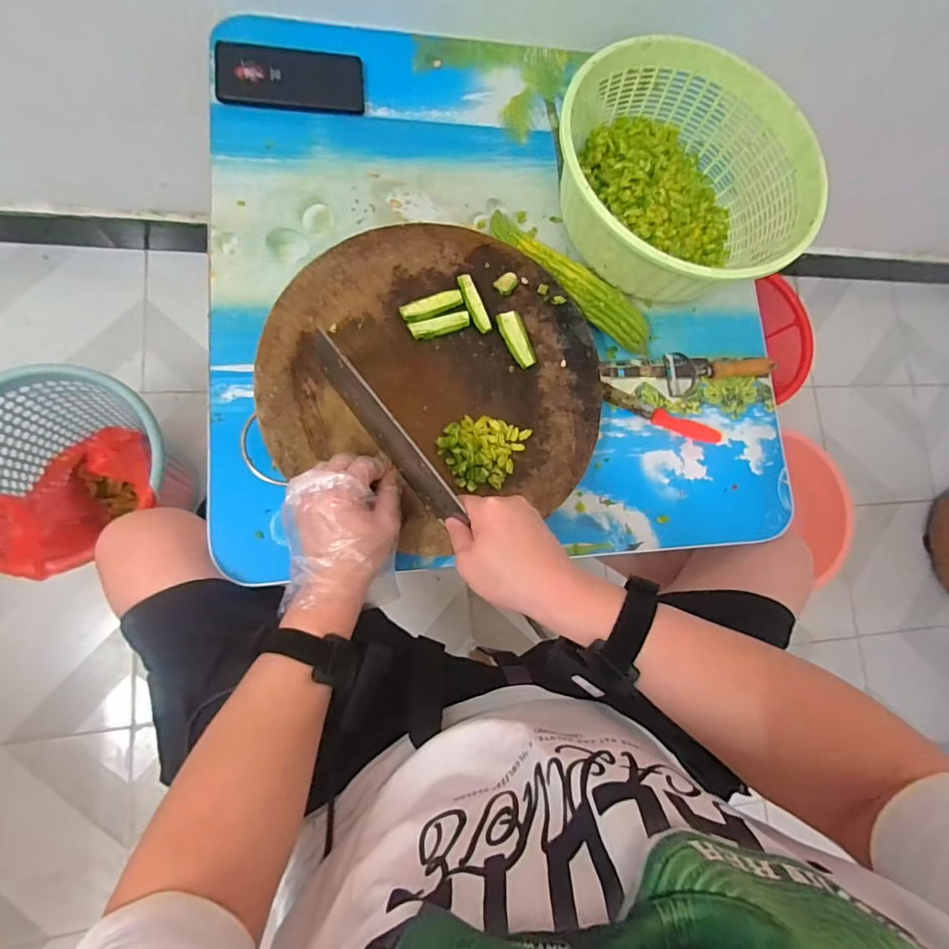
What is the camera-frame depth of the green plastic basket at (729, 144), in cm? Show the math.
Edge pixels: (560, 177), (828, 177)
Actual size parallel to the image plane ≈ 29.9 cm
Apparent size = 828 − 560 = 268 px
Focal length ≈ 500 px
Distance = focal length × actual size ÷ apparent size = 500 × 29.9 ÷ 268 = 55.8 cm
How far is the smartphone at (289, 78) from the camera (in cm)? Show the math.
Edge pixels: (214, 72), (364, 88)
Actual size parallel to the image plane ≈ 17.2 cm
Apparent size = √((364 − 214)² + (88 − 72)²) = 151 px
Distance = focal length × actual size ÷ apparent size = 500 × 17.2 ÷ 151 = 57.0 cm
